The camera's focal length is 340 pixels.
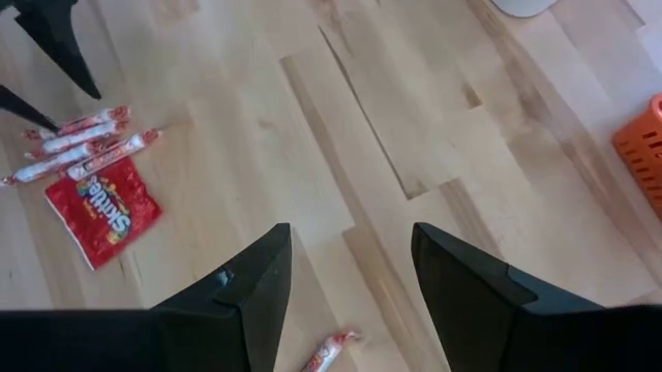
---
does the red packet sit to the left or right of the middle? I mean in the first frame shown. left
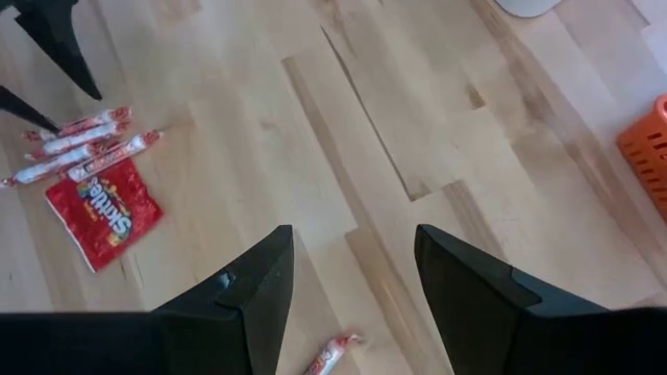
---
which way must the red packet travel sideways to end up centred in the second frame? right
